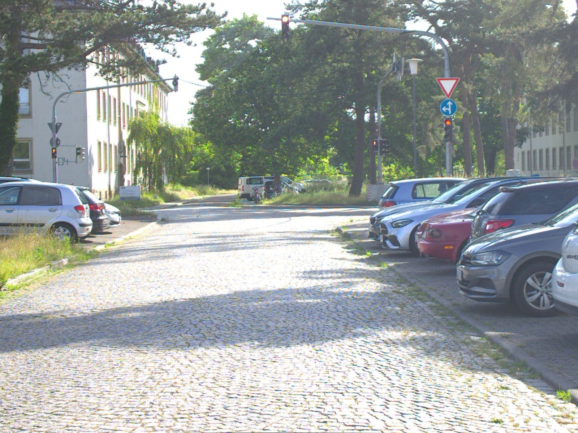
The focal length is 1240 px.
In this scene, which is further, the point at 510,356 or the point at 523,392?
the point at 510,356

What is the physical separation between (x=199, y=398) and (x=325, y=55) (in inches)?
2498

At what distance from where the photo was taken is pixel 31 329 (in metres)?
12.7

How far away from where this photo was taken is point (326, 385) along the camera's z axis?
899 centimetres

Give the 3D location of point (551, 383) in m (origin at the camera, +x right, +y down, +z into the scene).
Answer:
(2.06, 1.30, 9.73)

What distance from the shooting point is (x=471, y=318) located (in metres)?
13.9

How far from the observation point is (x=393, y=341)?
11.7 m

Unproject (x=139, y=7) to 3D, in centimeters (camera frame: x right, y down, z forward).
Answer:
(-587, -818, 4867)

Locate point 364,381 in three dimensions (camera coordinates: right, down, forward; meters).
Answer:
(0.56, 1.22, 9.15)

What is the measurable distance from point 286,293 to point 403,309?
2.22 metres

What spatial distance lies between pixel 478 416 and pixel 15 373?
12.5 feet

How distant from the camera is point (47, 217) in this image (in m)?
28.1

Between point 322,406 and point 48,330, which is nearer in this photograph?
point 322,406

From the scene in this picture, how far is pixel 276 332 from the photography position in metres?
12.1

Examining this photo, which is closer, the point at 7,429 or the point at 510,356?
the point at 7,429

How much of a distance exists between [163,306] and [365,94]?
56540 mm

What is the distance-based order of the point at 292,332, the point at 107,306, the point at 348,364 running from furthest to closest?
the point at 107,306 → the point at 292,332 → the point at 348,364

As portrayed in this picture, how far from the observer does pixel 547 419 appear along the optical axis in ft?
26.9

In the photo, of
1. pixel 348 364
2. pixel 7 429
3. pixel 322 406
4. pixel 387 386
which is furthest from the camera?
pixel 348 364

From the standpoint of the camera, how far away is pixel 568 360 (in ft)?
35.1

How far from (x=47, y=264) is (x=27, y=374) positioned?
40.0ft

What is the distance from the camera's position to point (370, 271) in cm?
2057

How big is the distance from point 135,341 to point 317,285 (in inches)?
250
